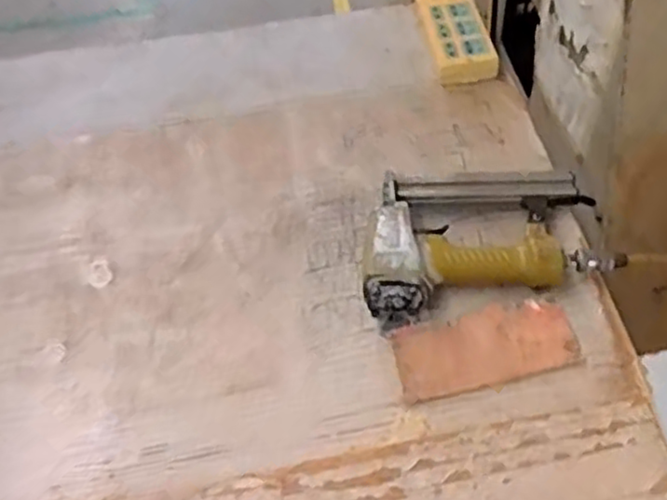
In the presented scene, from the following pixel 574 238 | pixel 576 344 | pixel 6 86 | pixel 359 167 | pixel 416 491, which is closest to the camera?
pixel 416 491

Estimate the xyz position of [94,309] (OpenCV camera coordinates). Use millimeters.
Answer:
(-244, 60, 748)

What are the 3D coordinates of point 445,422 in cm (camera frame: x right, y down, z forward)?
(10.1, 15.3, 62.9)

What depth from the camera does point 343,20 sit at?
100.4 centimetres

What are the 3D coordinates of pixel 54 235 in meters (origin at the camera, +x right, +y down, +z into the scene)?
(-0.305, -0.018, 0.798)

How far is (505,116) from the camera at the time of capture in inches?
33.12

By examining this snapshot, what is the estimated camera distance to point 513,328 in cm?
67.3

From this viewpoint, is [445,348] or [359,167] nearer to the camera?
[445,348]

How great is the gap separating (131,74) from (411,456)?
0.607 m

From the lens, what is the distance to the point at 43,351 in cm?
72.5

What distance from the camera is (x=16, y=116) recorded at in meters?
0.921

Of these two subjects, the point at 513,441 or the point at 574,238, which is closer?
the point at 513,441

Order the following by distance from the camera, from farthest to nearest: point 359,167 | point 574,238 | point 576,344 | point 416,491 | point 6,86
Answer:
point 6,86
point 359,167
point 574,238
point 576,344
point 416,491

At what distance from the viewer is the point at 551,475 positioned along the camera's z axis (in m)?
0.593

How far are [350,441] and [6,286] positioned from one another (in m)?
0.408

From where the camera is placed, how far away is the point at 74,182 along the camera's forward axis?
2.776 feet

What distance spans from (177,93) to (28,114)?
0.193 m

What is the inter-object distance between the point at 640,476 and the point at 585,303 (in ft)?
0.567

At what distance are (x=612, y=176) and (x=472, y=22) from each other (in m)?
0.279

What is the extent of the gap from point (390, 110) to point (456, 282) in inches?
11.02

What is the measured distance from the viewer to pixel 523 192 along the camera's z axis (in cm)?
74.4

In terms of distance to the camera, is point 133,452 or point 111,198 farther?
point 111,198

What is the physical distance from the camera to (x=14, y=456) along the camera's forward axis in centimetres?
66.0
